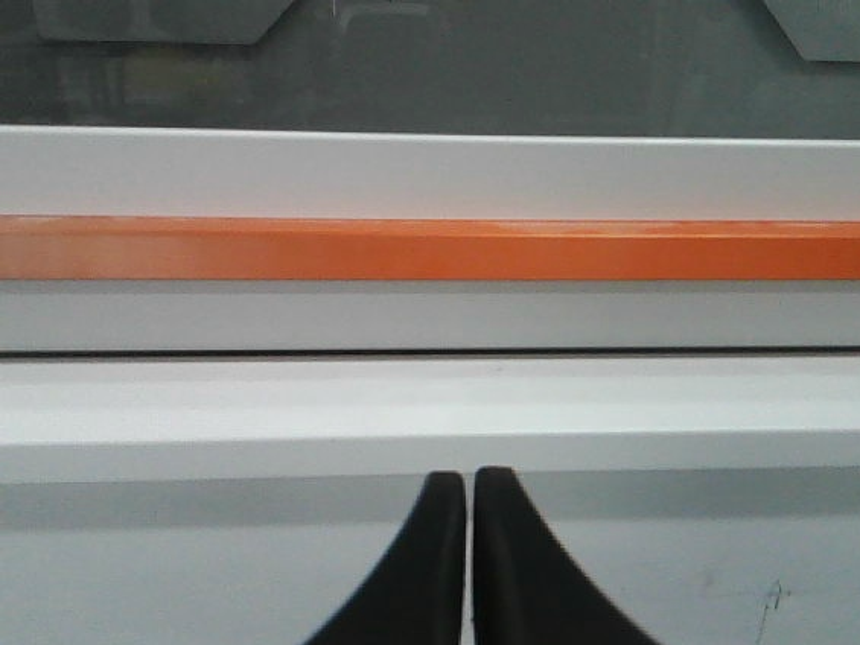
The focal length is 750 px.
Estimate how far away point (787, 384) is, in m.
0.348
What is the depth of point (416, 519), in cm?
9.7
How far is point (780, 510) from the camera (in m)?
0.350
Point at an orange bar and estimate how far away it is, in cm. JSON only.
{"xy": [38, 247], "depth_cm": 31.0}
